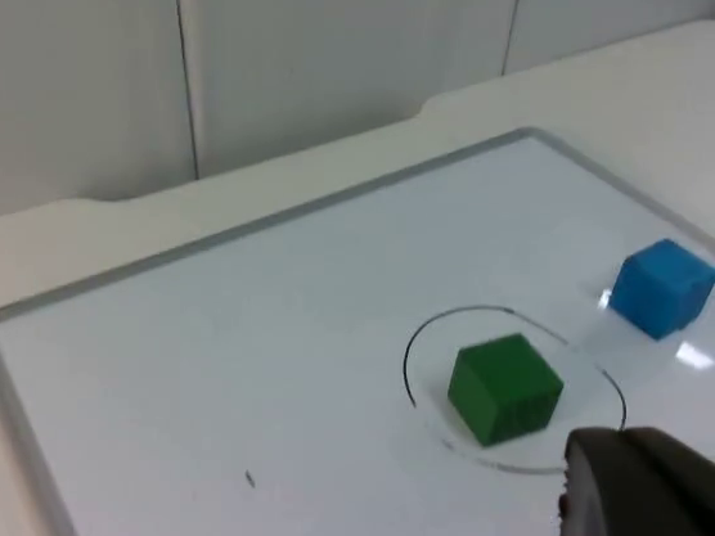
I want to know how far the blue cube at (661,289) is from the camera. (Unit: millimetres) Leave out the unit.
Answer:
580
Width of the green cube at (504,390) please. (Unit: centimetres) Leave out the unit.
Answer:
7
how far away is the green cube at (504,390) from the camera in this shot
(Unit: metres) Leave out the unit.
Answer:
0.50
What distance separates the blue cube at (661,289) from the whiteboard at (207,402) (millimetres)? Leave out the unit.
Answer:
338
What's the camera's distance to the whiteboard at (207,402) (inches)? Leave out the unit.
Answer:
22
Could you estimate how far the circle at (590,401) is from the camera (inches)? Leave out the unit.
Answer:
22
